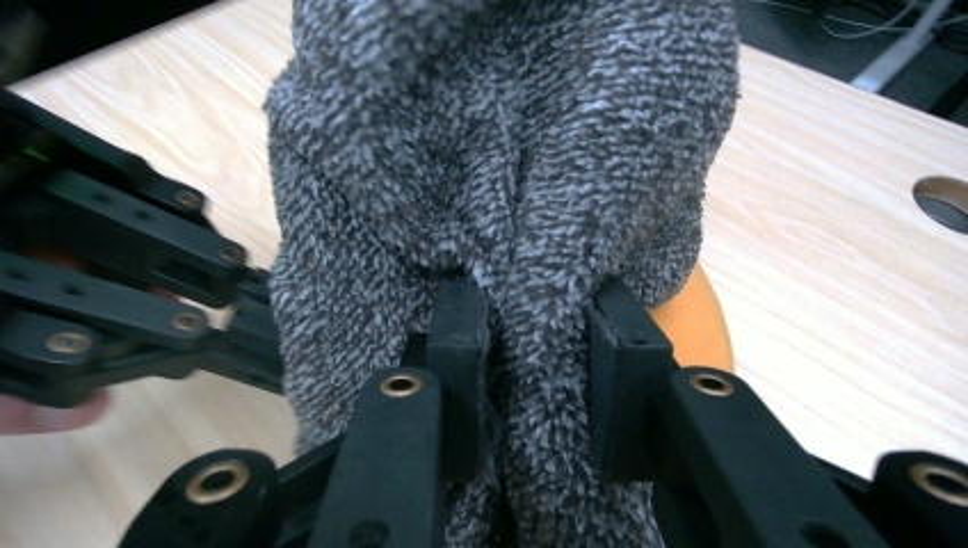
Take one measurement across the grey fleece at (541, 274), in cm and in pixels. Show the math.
Physical span ≈ 9.1 cm
Edges: (272, 274), (686, 274)
Span in the image = 686 − 272 = 414 px
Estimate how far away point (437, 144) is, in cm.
8.6
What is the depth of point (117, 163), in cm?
14.6
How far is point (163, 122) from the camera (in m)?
0.34
